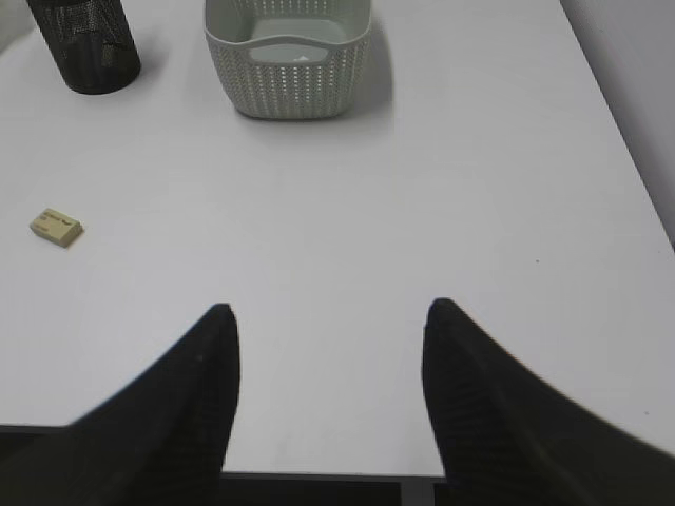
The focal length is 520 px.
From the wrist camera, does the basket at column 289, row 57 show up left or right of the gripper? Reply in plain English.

The answer is left.

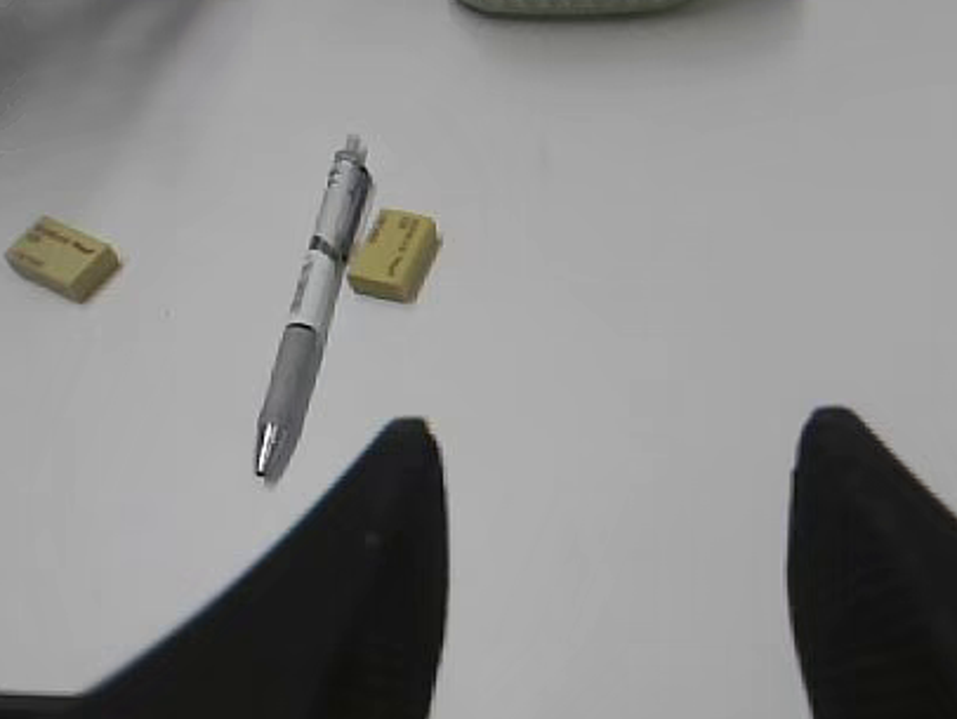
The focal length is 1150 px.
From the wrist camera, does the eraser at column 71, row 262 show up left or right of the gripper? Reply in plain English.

The answer is left.

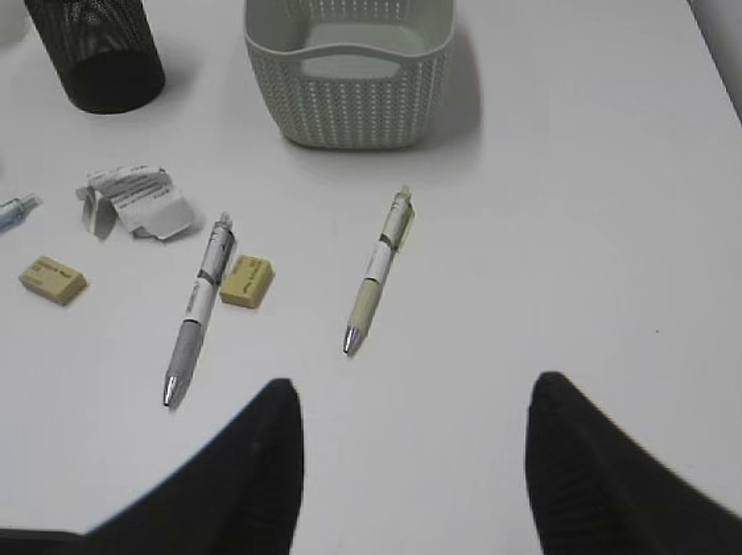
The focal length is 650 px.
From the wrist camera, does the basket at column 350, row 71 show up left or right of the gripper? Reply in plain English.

The answer is left.

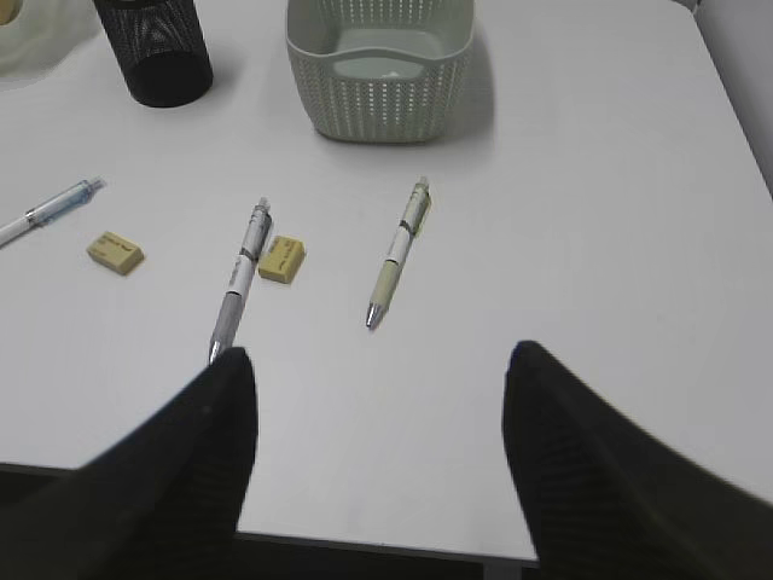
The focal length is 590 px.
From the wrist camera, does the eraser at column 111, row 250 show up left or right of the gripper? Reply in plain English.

The answer is left.

